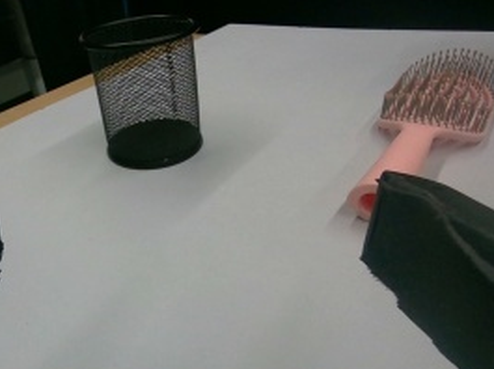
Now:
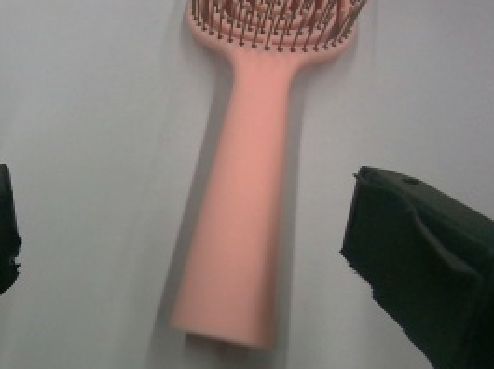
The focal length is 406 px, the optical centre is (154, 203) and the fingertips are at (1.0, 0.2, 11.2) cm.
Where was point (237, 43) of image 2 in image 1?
[404, 124]
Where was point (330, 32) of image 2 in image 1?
[464, 122]
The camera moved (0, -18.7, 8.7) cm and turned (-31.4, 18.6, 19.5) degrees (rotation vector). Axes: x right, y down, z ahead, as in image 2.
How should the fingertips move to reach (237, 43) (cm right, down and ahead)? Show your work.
Same point in image 1: (404, 124)
Lens distortion: small
Without the rotation = (404, 124) rotated by (31.4, -18.6, -19.5) degrees = (213, -214)
Parallax in y = -214 - 43 = -257 px
Pixels from centre = -214 - 203 = -417 px
Depth = (focal length · move down - pixels from centre · move ahead) / parallax = (406 · (-18.7) - (-417) · 8.7) / (-257) = (-7592.2 - (-3627.9)) / (-257) = -3964.3 / (-257) = 15.4 cm
Right of the camera = (x - centre x) · depth / focal length = (237 - 154) · 15.4 / 406 = 3.1 cm
Down from the camera = (y - centre y) · depth / focal length = (43 - 203) · 15.4 / 406 = -6.1 cm
From the fingertips = (right, down, depth) - fingertips = (3.1, -6.1, 15.4) - (1.0, 0.2, 11.2) = (2.1, -6.3, 4.2) cm
Would the fingertips close on that exact spot? no
